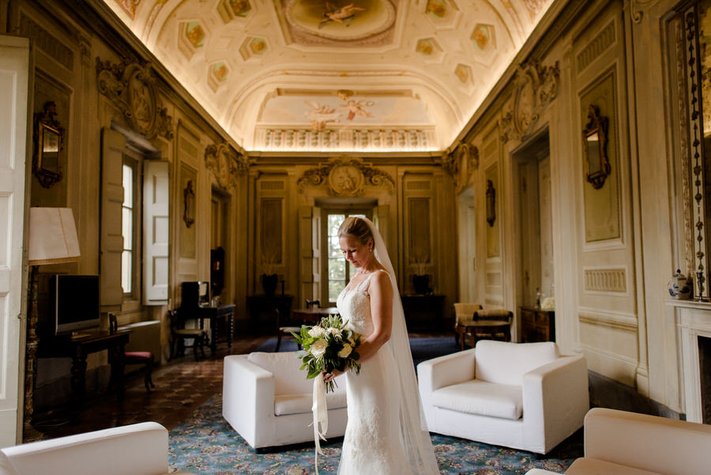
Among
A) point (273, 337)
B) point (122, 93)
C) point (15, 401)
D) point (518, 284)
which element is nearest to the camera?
point (15, 401)

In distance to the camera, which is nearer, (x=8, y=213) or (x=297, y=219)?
(x=8, y=213)

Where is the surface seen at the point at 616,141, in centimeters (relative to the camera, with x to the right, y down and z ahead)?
(239, -88, 445)

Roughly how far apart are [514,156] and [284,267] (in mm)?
6335

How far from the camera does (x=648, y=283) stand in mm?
4000

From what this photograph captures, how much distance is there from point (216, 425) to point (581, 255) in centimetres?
403

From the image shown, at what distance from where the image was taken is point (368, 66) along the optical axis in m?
10.2

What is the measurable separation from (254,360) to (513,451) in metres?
2.13

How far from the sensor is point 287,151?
39.2 feet

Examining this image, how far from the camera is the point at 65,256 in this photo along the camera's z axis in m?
3.74

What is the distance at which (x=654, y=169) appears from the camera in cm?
387

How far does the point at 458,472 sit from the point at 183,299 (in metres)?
5.90

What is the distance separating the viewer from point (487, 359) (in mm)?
4230

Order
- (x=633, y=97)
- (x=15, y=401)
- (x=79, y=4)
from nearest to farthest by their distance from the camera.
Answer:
(x=15, y=401) < (x=633, y=97) < (x=79, y=4)

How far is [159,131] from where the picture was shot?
7160 mm

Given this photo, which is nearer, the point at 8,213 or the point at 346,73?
the point at 8,213

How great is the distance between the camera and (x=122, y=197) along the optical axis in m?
5.83

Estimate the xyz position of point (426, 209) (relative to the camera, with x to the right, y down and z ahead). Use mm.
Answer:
(1766, -702, 11992)

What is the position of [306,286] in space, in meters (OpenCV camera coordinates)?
(-1.18, 1.17, 11.64)

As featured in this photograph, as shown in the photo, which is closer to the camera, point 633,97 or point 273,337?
point 633,97

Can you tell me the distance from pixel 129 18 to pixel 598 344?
264 inches

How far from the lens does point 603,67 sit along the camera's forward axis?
4.66m

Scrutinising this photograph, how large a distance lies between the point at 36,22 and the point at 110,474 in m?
4.35
